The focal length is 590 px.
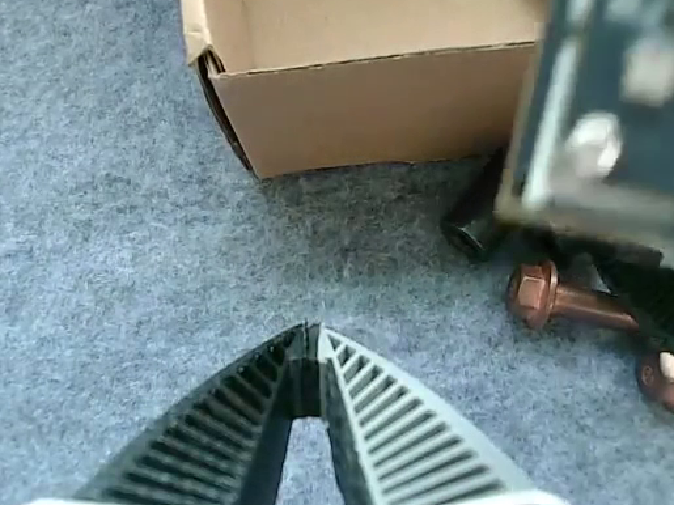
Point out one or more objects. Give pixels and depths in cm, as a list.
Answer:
- cardboard box (372, 109): 15.1 cm
- copper bolt (568, 302): 15.8 cm

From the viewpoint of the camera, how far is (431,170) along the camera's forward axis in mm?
186

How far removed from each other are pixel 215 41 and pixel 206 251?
70mm

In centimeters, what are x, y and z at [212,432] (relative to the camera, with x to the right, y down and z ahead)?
(-1.9, 2.8, 9.2)

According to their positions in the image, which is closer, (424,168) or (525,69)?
(525,69)

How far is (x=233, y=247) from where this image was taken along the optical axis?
18.3cm

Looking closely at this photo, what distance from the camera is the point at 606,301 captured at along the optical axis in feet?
0.518

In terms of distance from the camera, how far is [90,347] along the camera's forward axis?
0.177 meters

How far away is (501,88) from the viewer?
0.148 m

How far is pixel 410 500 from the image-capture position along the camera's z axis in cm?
7.8

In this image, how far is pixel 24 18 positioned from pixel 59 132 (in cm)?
5.0

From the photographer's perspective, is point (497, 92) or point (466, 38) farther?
point (466, 38)

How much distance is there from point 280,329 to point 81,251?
68 millimetres

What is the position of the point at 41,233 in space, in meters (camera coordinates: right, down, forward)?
(-0.094, -0.006, 0.189)

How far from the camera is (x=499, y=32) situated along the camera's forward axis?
197 mm

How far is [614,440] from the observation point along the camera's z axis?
0.161 metres

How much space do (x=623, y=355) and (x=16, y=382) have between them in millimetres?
176

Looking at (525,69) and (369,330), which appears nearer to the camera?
(525,69)
